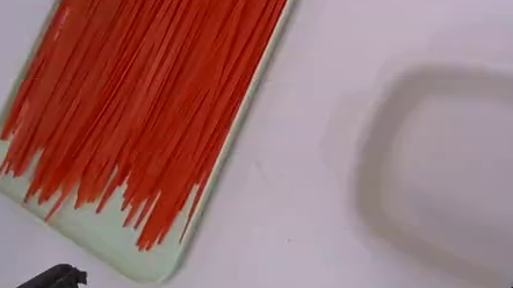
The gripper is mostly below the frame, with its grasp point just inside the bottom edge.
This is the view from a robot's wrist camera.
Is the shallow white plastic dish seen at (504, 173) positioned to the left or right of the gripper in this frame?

right

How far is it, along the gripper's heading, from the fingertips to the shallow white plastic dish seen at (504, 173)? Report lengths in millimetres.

193

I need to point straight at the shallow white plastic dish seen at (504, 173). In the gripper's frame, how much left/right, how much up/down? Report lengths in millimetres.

right by 140; down by 95

